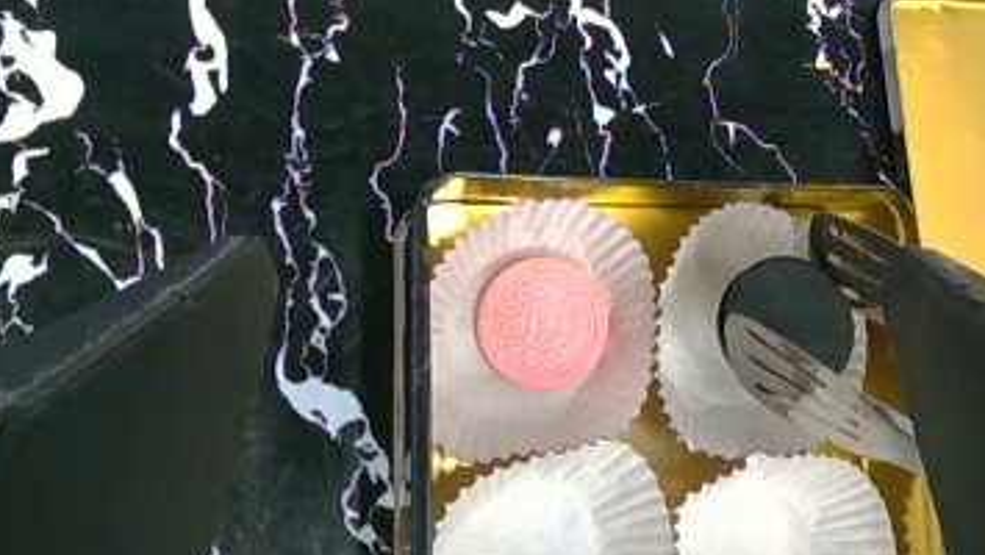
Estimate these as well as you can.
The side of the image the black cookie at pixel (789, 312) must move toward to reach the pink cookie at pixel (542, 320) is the left.
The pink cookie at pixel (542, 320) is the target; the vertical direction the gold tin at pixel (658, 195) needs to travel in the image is down.
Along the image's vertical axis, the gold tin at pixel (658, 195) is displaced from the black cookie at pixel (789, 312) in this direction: up.
